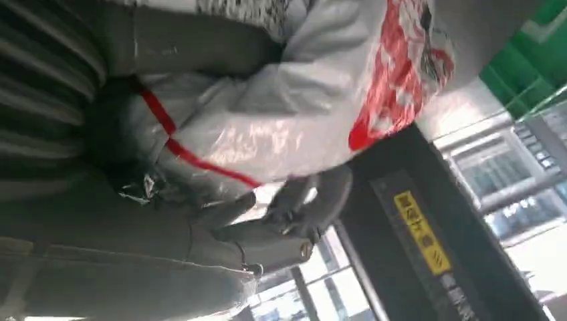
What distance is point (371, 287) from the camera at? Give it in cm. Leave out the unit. 30.8
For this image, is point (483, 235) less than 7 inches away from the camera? No
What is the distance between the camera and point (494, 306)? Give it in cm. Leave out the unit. 28.7
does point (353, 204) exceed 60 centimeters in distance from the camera No
